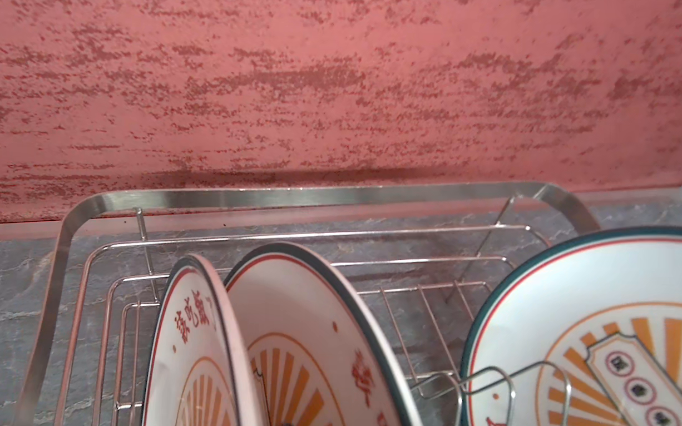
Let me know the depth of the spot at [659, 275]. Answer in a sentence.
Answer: The picture puts the spot at [659, 275] at a depth of 21 cm.
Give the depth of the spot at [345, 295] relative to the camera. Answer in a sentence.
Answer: From where the picture was taken, the spot at [345, 295] is about 11 cm away.
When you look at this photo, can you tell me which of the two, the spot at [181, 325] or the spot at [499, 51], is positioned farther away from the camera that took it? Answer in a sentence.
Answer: Looking at the spot at [181, 325] and the spot at [499, 51], the one further back is the spot at [499, 51].
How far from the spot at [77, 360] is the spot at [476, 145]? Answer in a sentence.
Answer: Between the spot at [476, 145] and the spot at [77, 360], the distance is 38 cm.
